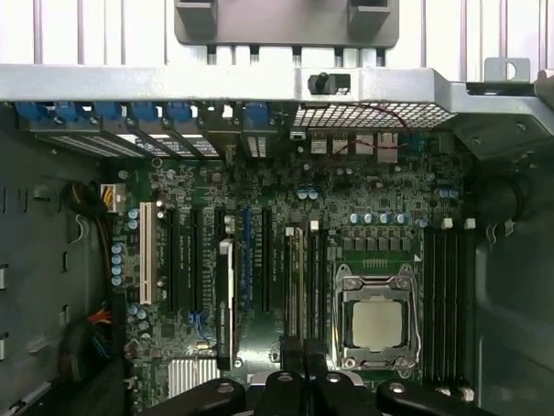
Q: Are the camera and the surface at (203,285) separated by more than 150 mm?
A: Yep.
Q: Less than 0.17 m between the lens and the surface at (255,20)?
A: Nope.
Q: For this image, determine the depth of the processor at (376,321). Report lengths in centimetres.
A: Around 31.3 cm.
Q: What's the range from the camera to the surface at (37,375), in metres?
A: Around 0.223 m.
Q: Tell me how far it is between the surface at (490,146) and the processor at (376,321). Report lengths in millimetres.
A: Around 166 mm.
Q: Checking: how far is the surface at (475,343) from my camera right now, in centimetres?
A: Around 32.0 cm.
